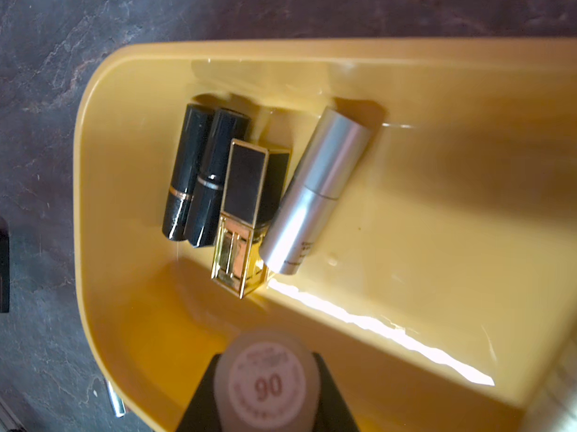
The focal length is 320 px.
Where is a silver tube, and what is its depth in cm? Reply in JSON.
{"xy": [338, 142], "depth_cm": 13.2}
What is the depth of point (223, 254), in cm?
17.1
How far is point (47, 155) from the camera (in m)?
0.310
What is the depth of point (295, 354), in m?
0.067
